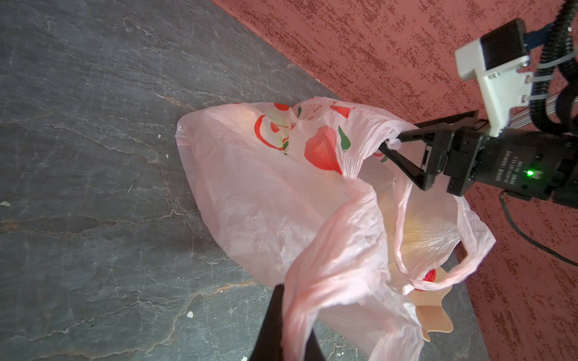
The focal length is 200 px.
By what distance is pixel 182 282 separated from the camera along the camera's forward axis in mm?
228

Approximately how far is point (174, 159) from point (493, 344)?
0.94 metres

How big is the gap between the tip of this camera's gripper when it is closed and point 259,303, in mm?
202

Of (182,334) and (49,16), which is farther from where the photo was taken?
(49,16)

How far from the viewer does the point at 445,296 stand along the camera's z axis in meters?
0.53

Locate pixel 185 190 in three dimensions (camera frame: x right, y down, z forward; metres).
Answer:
(-0.133, 0.014, 0.269)

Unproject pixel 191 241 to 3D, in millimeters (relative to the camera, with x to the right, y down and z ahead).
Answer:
(-117, 71, 249)

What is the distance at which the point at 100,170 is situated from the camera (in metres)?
0.23

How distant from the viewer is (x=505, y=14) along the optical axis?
0.46 metres

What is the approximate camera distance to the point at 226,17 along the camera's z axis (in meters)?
0.47

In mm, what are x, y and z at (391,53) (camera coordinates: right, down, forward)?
(282, -316, 545)

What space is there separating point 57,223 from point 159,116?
16.1cm

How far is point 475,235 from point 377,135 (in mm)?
136

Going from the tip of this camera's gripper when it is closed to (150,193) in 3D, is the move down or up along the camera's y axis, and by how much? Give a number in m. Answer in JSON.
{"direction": "up", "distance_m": 0.035}

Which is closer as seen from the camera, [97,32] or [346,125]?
[346,125]

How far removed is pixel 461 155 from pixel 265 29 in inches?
20.51

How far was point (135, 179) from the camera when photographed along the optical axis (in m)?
0.24

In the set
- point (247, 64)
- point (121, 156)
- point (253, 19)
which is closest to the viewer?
point (121, 156)

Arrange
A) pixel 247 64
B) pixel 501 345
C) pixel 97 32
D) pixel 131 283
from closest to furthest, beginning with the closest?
pixel 131 283 → pixel 97 32 → pixel 247 64 → pixel 501 345

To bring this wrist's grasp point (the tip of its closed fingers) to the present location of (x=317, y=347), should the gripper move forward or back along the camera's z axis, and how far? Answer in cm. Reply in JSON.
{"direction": "back", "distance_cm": 3.3}

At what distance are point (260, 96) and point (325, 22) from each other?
10.29 inches

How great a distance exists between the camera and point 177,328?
0.21 metres

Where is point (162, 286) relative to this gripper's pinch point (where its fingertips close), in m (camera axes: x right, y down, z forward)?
(-0.132, 0.057, 0.123)

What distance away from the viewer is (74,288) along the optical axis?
0.18m

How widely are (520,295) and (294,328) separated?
86.8 centimetres

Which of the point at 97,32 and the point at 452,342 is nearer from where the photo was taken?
the point at 97,32

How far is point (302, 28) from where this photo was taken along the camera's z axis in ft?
1.69
